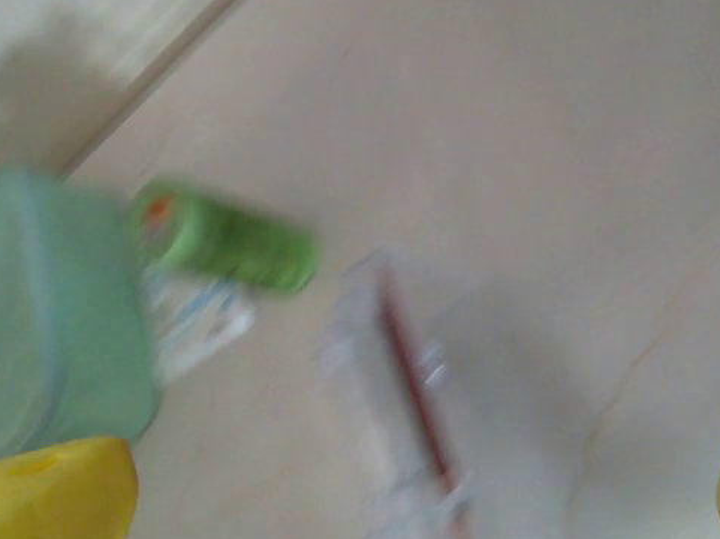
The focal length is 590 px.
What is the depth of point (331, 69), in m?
0.42
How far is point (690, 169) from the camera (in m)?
0.28
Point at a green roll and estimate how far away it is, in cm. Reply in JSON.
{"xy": [228, 241], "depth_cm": 31.9}
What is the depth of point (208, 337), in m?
0.41
